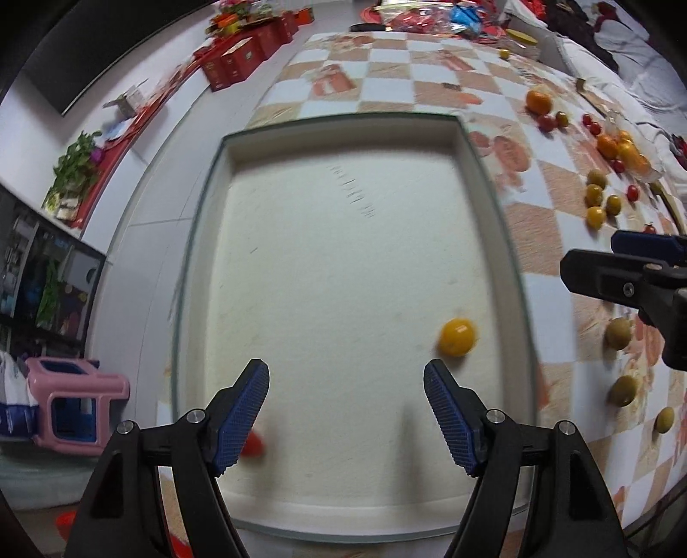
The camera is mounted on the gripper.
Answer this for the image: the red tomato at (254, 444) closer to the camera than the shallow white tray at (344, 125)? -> Yes
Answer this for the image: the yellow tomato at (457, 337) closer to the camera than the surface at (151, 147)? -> Yes
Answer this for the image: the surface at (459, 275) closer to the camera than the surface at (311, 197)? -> Yes
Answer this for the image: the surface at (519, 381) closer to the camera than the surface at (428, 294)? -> Yes
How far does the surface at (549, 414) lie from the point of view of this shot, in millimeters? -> Around 131 millimeters
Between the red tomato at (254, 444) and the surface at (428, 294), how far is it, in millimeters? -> Around 145 millimeters
